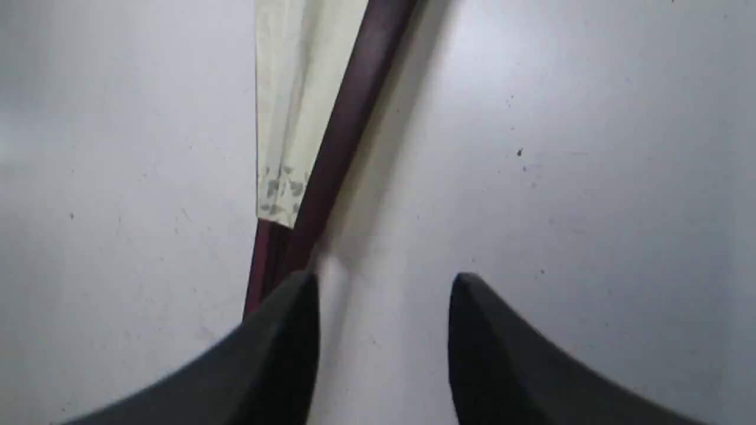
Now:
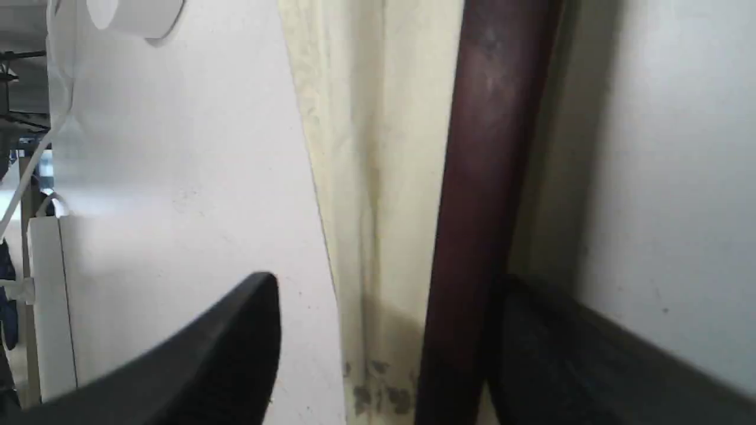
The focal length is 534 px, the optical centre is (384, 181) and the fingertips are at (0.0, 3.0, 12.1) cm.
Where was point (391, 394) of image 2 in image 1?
[291, 185]
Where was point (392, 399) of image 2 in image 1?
[292, 188]
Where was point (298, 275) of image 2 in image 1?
[220, 137]
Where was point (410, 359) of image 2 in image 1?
[307, 165]
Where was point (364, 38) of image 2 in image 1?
out of view
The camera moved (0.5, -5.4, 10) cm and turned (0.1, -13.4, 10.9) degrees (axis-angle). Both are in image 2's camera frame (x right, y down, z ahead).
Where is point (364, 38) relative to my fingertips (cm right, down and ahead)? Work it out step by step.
Match in image 1: out of view, so can't triangulate
Depth by eye ≈ 14.4 cm
Right of the camera = (x − centre x) × depth ÷ focal length = (364 − 384) × 14.4 ÷ 534 = -0.5 cm
Down from the camera = (y − centre y) × depth ÷ focal length = (38 − 181) × 14.4 ÷ 534 = -3.9 cm
From the fingertips = (right, down, depth) − fingertips = (-0.5, -3.9, 14.4) − (0.0, 3.0, 12.1) = (-0.5, -6.9, 2.3) cm
Between the fingers? no
